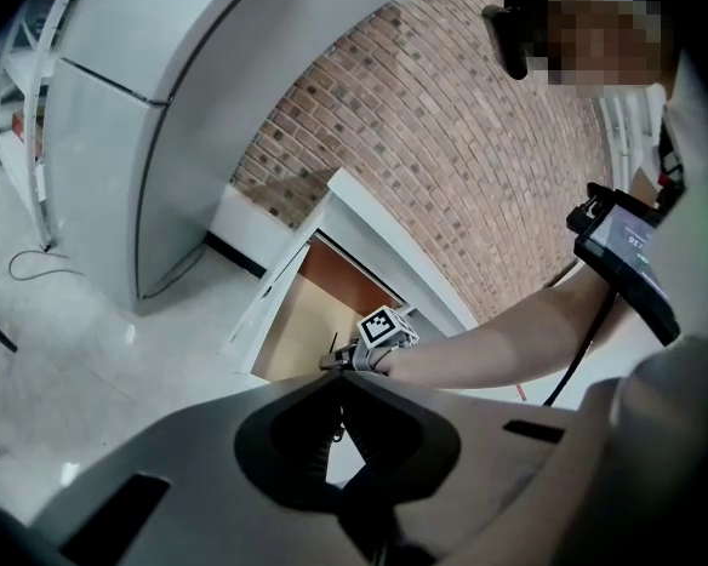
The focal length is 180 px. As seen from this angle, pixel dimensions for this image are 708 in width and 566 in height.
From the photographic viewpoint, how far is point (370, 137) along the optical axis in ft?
2.112

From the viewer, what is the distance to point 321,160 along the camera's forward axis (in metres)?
0.688

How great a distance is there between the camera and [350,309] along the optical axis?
1.704 ft

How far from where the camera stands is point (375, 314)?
341 millimetres

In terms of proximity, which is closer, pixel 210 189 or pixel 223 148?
pixel 223 148

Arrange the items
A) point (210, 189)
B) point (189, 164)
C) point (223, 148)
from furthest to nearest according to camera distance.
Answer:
point (210, 189) > point (223, 148) > point (189, 164)

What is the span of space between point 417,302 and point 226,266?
0.925 metres

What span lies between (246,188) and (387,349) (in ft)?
2.931

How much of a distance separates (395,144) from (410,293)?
656 mm

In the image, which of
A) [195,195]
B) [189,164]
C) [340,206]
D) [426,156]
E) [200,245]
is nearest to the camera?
[340,206]

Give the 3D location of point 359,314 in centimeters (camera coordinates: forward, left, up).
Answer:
(53.6, -1.6, -9.3)

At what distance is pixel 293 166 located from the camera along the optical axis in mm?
692

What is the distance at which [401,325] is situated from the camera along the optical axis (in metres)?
0.322

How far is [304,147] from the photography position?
2.126 ft

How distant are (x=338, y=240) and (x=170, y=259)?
73.5 cm

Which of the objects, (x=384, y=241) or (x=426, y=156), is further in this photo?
(x=426, y=156)

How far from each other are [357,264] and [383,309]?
119 mm

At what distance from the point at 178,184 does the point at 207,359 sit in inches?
24.13

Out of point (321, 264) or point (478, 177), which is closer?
point (321, 264)

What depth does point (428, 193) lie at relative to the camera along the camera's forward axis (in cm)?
79.9

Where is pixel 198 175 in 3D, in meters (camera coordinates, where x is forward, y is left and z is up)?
(0.404, 0.476, 0.340)

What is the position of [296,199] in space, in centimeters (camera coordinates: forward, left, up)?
(78.0, 26.3, 39.1)

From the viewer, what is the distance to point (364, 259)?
37.8 cm
